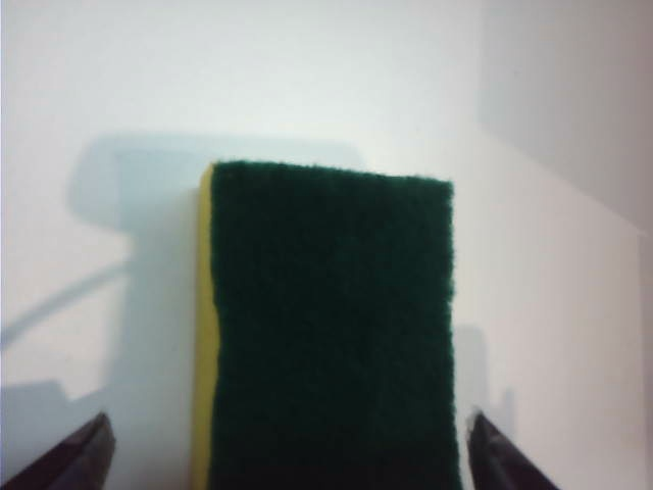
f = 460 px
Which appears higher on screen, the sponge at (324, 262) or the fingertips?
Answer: the sponge at (324, 262)
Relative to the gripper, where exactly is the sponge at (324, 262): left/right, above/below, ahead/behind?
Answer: right 6 mm, up 19 mm, forward 35 mm
